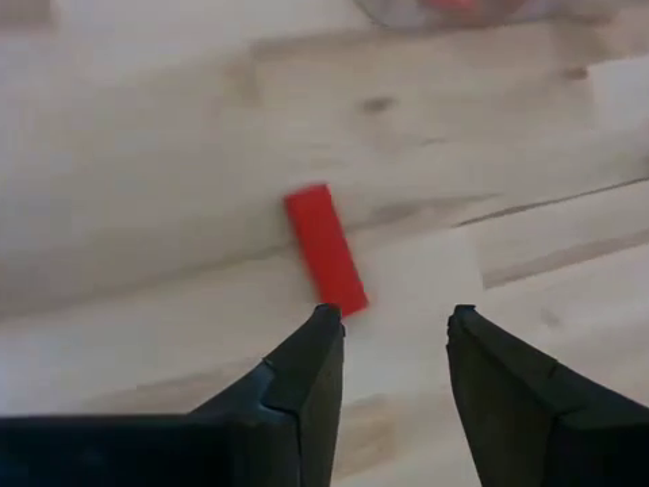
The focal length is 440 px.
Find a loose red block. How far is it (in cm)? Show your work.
Position in the image: (325, 249)
Edges: (303, 187), (348, 316)
Apparent span = sqrt((348 - 303)**2 + (316 - 187)**2) = 137 px
Real span ~ 7.6 cm
Distance from the camera = focal length * real span / apparent span = 440 * 7.6 / 137 = 24.4 cm
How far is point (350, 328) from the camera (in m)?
0.264
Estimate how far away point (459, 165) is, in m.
0.280
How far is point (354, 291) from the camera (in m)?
0.247
